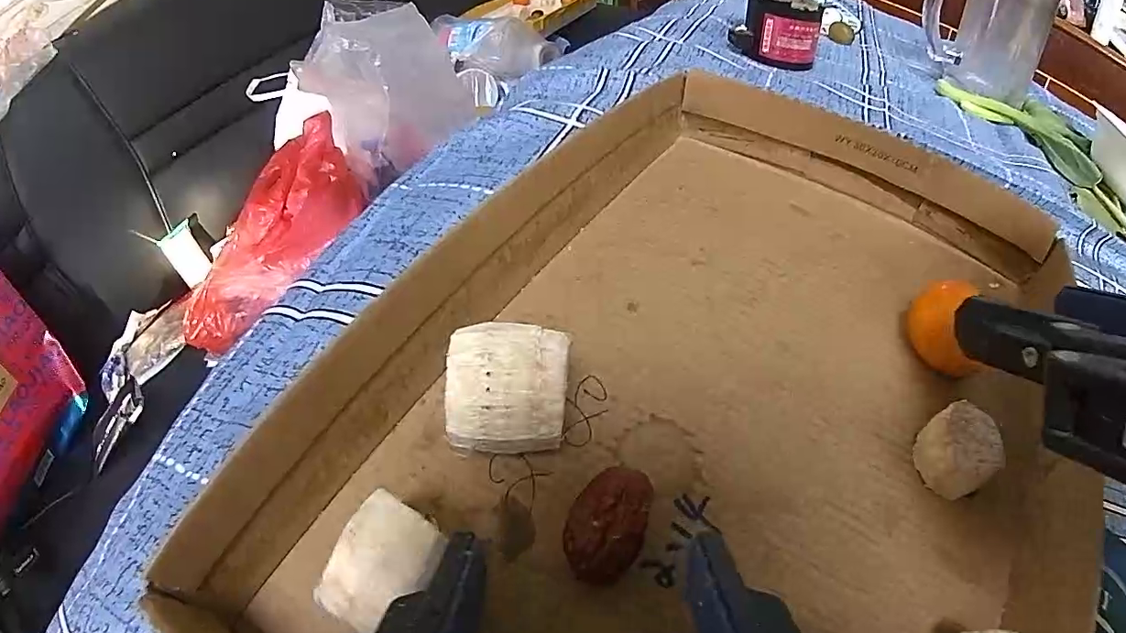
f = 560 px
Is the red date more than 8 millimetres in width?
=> yes
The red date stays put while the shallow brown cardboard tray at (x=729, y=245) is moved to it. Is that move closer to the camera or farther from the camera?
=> closer
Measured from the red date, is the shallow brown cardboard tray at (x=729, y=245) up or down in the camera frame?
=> up
